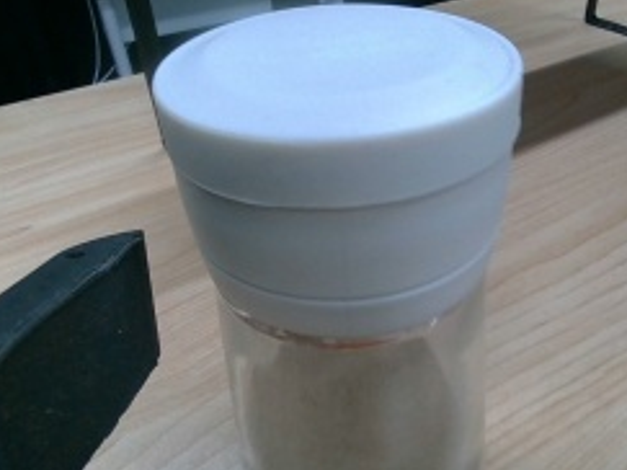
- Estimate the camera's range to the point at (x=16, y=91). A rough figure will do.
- about 1708 mm
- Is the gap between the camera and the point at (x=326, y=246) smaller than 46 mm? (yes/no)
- no
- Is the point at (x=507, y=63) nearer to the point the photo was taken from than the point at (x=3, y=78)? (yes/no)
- yes
